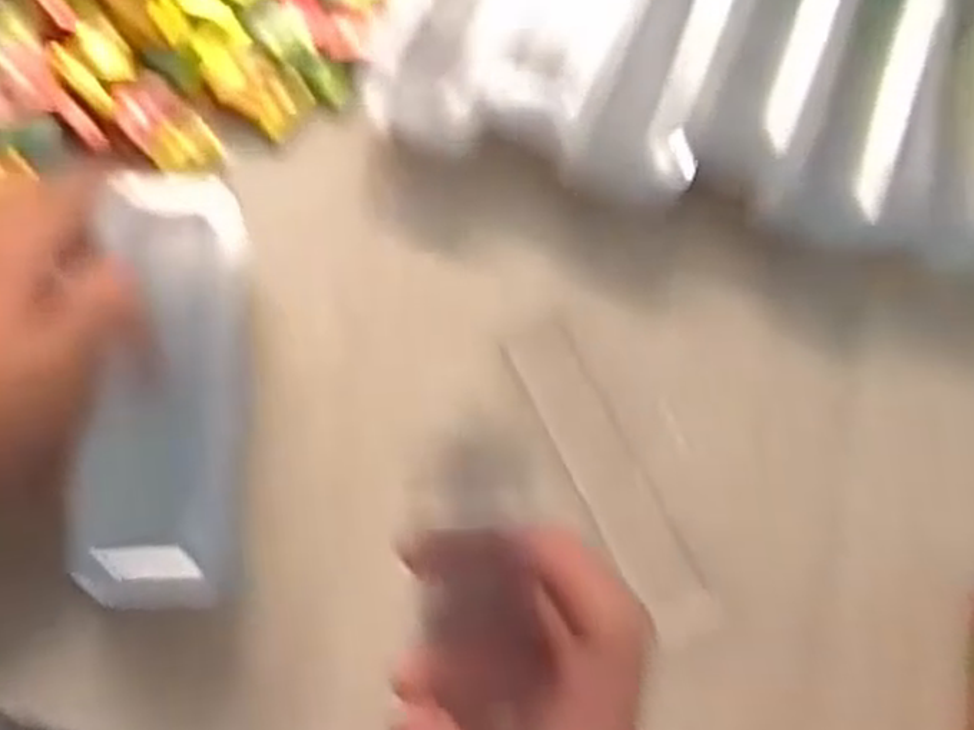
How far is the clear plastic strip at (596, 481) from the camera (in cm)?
40.2
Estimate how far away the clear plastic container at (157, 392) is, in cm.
36.9
